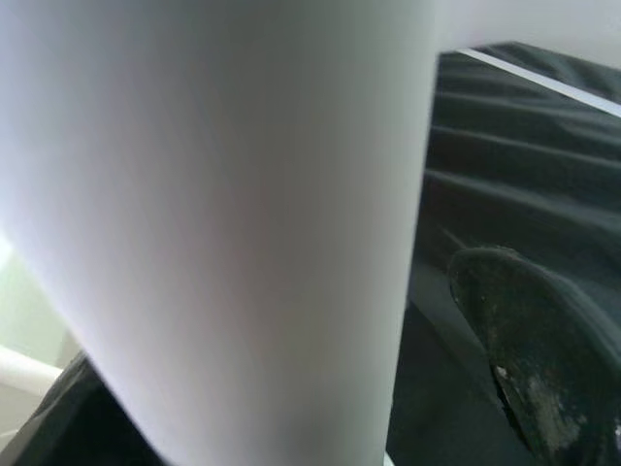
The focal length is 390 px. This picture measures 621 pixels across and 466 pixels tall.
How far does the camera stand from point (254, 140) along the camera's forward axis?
7.4cm

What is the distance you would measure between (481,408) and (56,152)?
0.089 m

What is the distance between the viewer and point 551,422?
2.84 inches

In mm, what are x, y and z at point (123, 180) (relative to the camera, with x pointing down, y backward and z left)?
(-10, -84, 40)

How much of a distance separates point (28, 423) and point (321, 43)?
0.084m

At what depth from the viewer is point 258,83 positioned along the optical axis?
73 millimetres

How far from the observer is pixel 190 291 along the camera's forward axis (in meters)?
0.078

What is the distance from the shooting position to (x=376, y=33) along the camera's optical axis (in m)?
0.095

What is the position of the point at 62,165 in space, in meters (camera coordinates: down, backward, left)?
(-0.011, -0.069, 0.044)

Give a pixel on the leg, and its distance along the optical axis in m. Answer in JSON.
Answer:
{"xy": [214, 223], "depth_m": 0.076}

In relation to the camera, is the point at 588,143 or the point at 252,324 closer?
the point at 252,324

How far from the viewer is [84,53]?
8.1 centimetres

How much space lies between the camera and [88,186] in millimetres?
67

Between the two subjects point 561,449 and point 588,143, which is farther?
point 588,143

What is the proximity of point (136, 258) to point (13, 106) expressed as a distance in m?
0.033

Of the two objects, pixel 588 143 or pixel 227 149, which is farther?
pixel 588 143

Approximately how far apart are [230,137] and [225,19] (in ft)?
0.067

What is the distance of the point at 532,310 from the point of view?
74 mm
